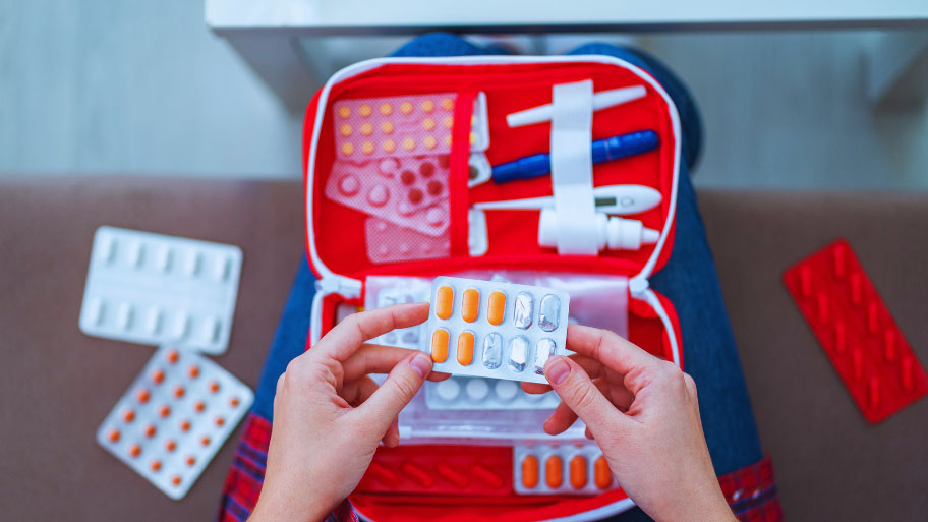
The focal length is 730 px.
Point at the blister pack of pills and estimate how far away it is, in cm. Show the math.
Position in the image: (160, 290)
Edges: (87, 282), (235, 298)
Span in the image = √((235 - 87)² + (298 - 282)²) = 149 px
True span ≈ 10.3 cm
Distance = focal length × true span / span in the image = 730 × 10.3 / 149 = 50.5 cm
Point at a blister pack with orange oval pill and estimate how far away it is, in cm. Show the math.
Position in the image: (174, 418)
Edges: (127, 465), (223, 369)
Span in the image = √((223 - 127)² + (465 - 369)²) = 136 px
True span ≈ 9.3 cm
Distance = focal length × true span / span in the image = 730 × 9.3 / 136 = 49.9 cm
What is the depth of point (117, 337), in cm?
49.6
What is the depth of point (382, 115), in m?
0.424
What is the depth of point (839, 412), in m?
0.479
